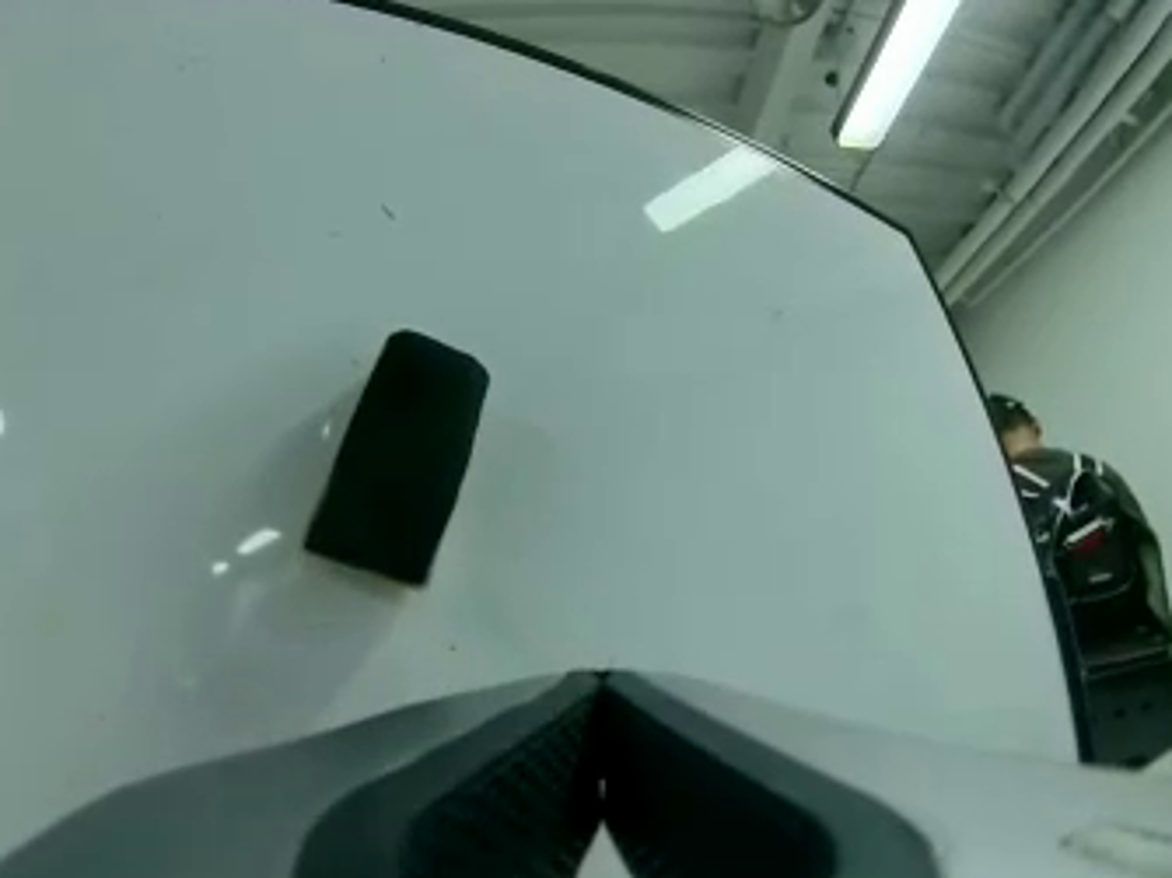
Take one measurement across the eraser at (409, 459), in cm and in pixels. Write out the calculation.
Physical span ≈ 5.1 cm
Endpoints: (345, 436), (460, 478)
Apparent span = √((460 - 345)² + (478 - 436)²) = 122 px
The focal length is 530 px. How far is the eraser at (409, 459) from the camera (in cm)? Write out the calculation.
Depth = focal length × physical span / apparent span = 530 × 5.1 / 122 = 22.2 cm
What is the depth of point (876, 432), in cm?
45.2
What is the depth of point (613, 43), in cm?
145.6
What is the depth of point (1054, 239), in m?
2.058
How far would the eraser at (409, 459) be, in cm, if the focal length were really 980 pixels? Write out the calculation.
Depth = focal length × physical span / apparent span = 980 × 5.1 / 122 = 41.0 cm
